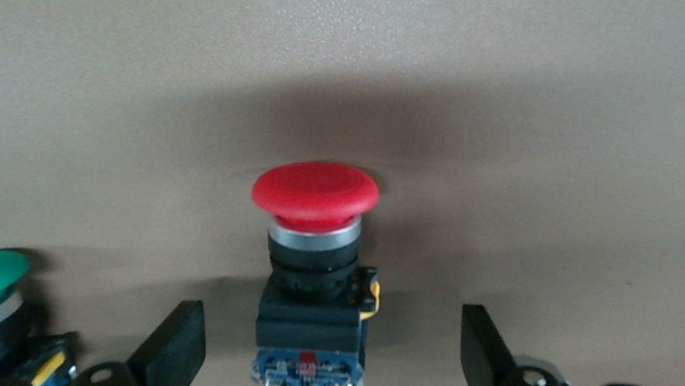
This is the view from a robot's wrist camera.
| TCP vertical move in camera frame for the red button located at <313, 198> | Up. |
